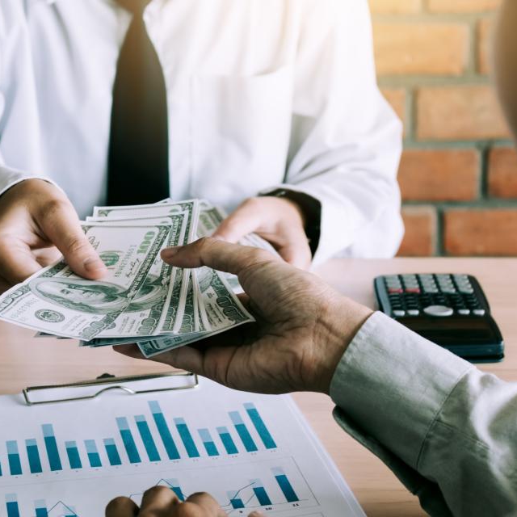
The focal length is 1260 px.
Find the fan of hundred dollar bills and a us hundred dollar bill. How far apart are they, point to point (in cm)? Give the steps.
Fan of hundred dollar bills: pixel (132, 284), depth: about 81.1 cm
Us hundred dollar bill: pixel (79, 294), depth: about 79.2 cm
Gap in the image plane: about 3.4 cm
Depth gap = 81.1 - 79.2 = 1.9 cm
Straight-line distance = sqrt(gap in the image plane^2 + depth gap^2) = sqrt(3.4^2 + 1.9^2) = 3.9 cm
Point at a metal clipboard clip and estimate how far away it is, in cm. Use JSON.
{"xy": [110, 384], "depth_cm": 79.9}
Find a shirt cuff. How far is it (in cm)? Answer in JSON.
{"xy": [394, 384], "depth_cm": 69.6}
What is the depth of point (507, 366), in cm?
83.1
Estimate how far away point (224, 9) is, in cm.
115.0
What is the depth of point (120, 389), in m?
0.795
